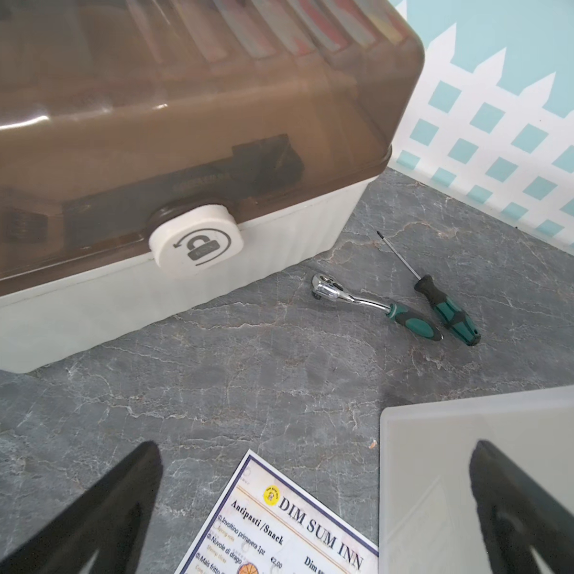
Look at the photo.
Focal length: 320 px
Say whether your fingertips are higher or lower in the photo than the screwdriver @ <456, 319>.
Lower.

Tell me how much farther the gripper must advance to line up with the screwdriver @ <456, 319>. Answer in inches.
9.1 in.

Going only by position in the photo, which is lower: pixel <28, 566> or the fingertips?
Pixel <28, 566>.

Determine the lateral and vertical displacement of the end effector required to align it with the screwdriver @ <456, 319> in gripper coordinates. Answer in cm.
Right: 15.7 cm, down: 10.7 cm.

